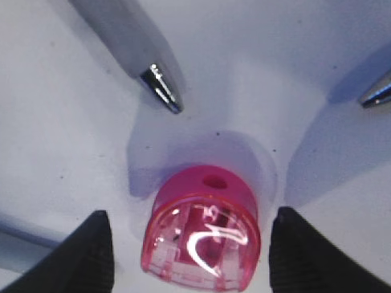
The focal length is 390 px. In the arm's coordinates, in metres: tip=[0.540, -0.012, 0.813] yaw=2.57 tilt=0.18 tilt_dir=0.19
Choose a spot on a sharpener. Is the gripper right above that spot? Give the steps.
Sharpener: at (203, 237)
Going straight down, the gripper lands at: (188, 219)
Offset right in the picture ≈ 0.005 m
Offset up in the picture ≈ -0.004 m
Picture right, in the arm's axes = (cos(yaw), sin(yaw)) = (cos(2.57), sin(2.57)) = (-0.841, 0.541)
Picture up, in the arm's axes = (-sin(yaw), cos(yaw)) = (-0.541, -0.841)
Move = offset right * picture right + offset up * picture up = 0.005 * (-0.841, 0.541) + (-0.004) * (-0.541, -0.841) = (-0.002, 0.006) m
Target = tip + move = (0.540, -0.012) + (-0.002, 0.006) = (0.538, -0.006) m
Distance to move = sqrt((-0.002)^2 + 0.006^2) = 0.006 m
Lined up (within 0.02 m)? 0.006 < 0.02, so yes
